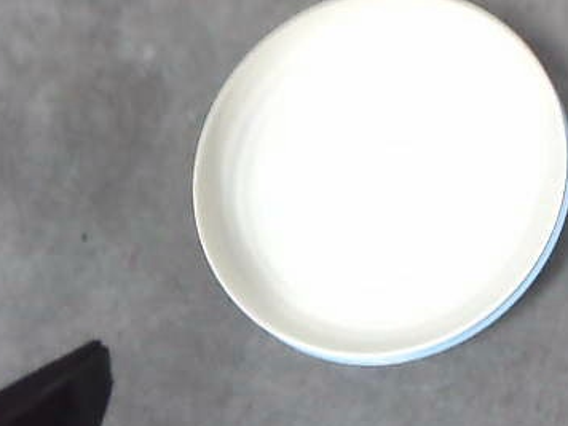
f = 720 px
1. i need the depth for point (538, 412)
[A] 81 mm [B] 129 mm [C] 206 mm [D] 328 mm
[D] 328 mm
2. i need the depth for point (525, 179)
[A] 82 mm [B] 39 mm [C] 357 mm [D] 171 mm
[C] 357 mm
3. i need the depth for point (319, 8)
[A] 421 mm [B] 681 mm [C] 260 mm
[A] 421 mm
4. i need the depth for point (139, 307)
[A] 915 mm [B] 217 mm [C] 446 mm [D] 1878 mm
[C] 446 mm
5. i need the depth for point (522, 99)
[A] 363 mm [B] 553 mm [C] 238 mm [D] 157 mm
[A] 363 mm
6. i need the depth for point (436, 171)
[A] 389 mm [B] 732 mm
[A] 389 mm
